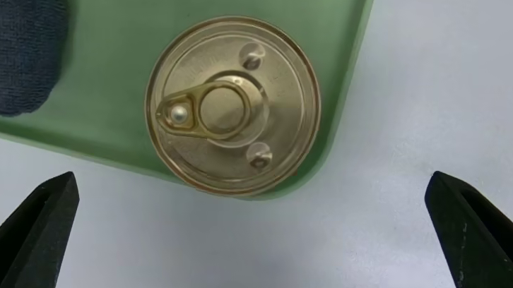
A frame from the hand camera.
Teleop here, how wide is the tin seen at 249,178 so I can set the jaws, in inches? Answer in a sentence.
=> Measured across, the tin seen at 249,178 comes to 2.7 inches.
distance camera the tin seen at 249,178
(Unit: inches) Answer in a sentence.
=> Measured from the camera, the tin seen at 249,178 is 7.2 inches away.
